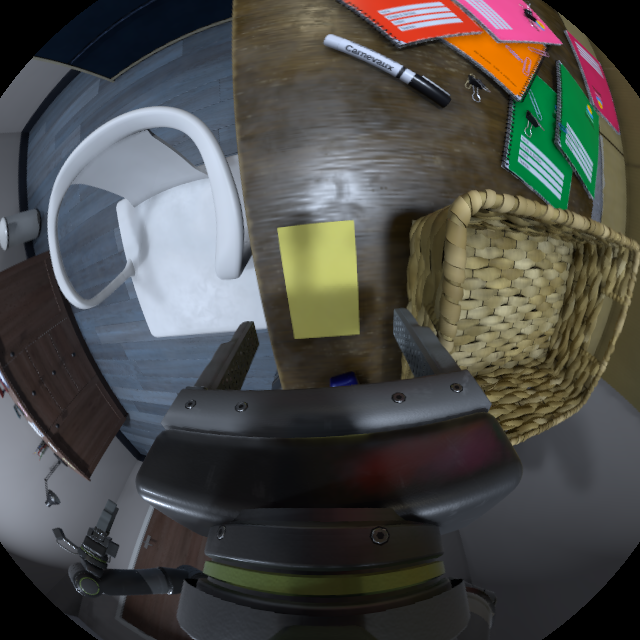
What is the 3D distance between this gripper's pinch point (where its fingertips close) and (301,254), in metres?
0.100

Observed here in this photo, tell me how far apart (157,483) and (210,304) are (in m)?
0.642

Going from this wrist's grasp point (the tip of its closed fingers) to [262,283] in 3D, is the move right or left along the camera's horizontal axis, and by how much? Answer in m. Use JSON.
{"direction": "left", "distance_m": 0.066}

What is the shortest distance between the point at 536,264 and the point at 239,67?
43.8 centimetres

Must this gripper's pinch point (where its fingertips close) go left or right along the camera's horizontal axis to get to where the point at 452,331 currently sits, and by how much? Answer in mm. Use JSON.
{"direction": "right", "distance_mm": 75}

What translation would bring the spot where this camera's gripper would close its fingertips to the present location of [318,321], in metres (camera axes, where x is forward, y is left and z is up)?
(0.101, 0.005, 0.003)

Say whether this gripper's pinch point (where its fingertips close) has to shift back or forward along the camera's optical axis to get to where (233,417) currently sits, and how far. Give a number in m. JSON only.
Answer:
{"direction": "back", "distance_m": 0.098}

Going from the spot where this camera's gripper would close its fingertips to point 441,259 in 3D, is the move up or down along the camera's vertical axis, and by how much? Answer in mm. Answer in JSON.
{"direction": "up", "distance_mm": 43}

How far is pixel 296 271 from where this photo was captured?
9.41 inches

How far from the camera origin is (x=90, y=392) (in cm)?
116.1

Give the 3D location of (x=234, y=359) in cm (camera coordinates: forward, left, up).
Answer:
(12.3, 4.7, -2.2)

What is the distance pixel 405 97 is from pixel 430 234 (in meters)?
0.173

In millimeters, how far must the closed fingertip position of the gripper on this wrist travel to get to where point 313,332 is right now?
108

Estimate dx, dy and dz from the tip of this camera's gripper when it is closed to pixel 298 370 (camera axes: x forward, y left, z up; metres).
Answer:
(0.137, 0.031, -0.061)

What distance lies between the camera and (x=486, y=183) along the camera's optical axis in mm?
187

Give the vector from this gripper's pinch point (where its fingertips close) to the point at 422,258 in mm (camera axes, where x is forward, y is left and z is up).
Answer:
(10, -80, 55)

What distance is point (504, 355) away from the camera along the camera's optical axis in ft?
0.936

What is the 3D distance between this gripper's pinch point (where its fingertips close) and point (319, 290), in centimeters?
9.2

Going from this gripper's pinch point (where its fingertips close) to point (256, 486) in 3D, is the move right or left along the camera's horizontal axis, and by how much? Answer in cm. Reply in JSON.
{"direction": "left", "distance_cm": 1.8}

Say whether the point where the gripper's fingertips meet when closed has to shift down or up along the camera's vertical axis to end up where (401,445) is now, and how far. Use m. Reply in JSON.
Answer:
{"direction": "down", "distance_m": 0.027}
